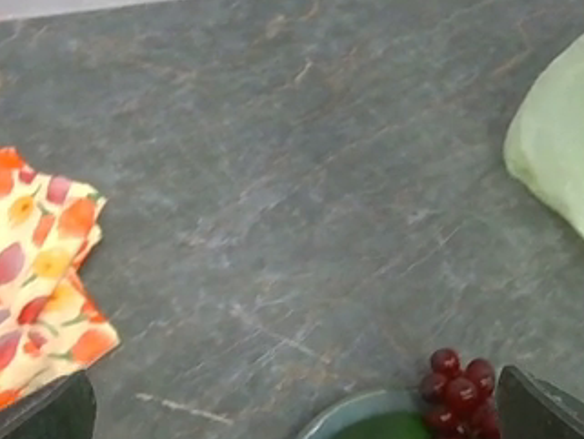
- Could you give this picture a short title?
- Countertop with Cloth and Grapes
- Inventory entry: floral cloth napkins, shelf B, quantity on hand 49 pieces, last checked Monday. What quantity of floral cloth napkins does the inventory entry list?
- The entry lists 49 pieces on hand.
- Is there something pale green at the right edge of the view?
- Yes, there is.
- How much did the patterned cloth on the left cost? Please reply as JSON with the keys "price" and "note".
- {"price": null, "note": "The photo doesn't show what the cloth cost, so I can't tell."}
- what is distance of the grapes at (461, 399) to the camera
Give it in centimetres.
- roughly 44.2 cm
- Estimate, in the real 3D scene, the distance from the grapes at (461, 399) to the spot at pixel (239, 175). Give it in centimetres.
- roughly 26.9 cm
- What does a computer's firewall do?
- Filters network traffic to block unwanted connections.
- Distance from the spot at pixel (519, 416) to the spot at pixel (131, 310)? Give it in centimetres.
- roughly 41.3 cm
